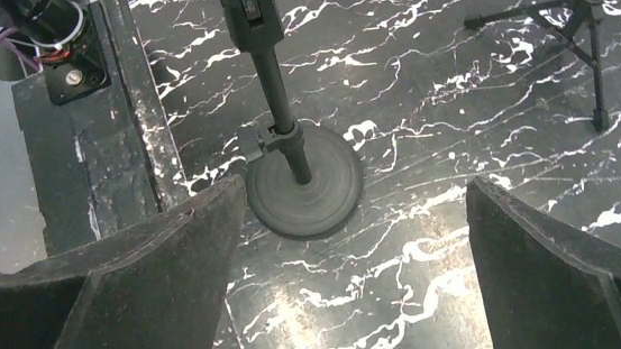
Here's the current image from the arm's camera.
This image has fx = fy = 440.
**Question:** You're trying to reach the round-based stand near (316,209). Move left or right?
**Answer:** Easy: left.

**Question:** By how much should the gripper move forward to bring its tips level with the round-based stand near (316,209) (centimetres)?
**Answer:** Estimated 14.0 cm.

